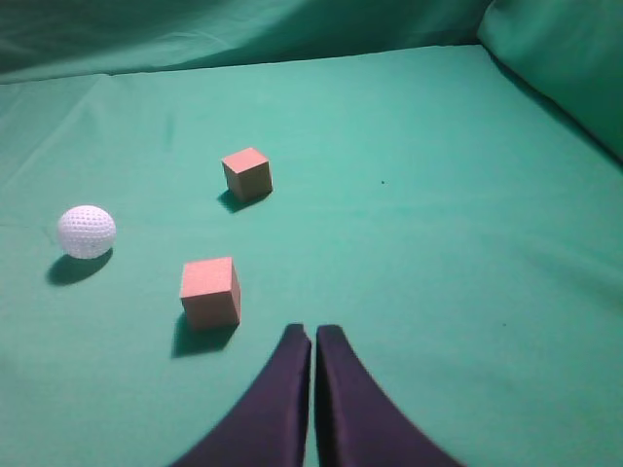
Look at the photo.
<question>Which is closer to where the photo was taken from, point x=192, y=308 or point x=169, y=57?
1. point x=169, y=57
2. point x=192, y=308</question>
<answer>2. point x=192, y=308</answer>
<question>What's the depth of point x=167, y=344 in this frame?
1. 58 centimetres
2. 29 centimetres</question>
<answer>2. 29 centimetres</answer>
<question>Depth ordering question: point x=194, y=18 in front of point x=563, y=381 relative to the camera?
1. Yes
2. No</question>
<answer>2. No</answer>
